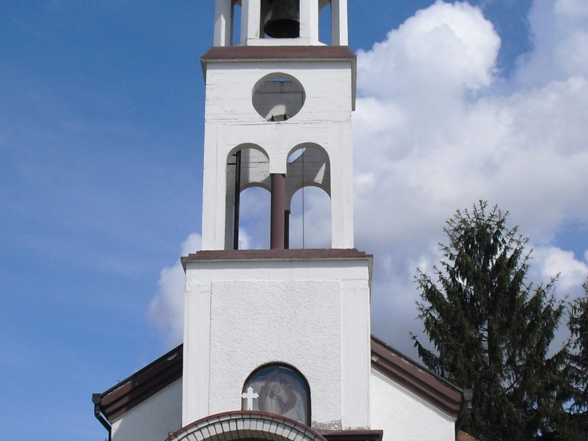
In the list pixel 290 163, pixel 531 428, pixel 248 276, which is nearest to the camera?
pixel 248 276

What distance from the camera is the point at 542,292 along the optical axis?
108 ft

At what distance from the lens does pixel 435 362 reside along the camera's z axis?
32167mm

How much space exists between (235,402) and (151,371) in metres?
2.33

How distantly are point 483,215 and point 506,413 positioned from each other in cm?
684

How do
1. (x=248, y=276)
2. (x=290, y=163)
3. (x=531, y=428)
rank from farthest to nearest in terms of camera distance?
(x=531, y=428)
(x=290, y=163)
(x=248, y=276)

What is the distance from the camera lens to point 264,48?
16.6 meters

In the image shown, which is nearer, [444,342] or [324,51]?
[324,51]

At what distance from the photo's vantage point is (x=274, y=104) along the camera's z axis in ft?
58.9

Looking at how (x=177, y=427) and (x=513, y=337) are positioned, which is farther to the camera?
(x=513, y=337)

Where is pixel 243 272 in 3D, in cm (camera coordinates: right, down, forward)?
(-74, 75, 1547)

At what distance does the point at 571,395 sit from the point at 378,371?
1723cm

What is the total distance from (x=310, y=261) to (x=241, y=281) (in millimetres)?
1032

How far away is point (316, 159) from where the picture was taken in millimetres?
18399

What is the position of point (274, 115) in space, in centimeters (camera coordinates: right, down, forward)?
(-33, -178, 1793)

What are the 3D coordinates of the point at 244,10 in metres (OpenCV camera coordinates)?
(-0.79, -3.39, 17.13)

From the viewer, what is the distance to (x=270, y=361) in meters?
15.0

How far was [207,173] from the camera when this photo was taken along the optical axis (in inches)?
630

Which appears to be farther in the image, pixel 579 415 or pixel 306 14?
pixel 579 415

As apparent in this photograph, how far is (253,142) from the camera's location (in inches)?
639

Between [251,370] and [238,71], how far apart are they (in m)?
4.71

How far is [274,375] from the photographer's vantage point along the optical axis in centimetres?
1506

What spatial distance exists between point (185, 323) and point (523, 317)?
1911 cm
